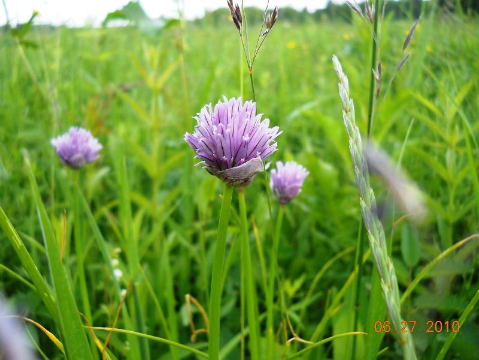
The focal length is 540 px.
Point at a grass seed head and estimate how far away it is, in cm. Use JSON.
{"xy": [411, 34], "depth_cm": 21.0}
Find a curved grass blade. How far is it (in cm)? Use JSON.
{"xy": [44, 331], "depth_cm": 20.7}
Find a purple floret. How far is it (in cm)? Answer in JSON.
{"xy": [232, 140], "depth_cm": 18.9}
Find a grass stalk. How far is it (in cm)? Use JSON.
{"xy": [252, 84], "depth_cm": 20.2}
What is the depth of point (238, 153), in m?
0.191
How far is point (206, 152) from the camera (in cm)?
19.1
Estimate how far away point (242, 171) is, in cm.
18.0
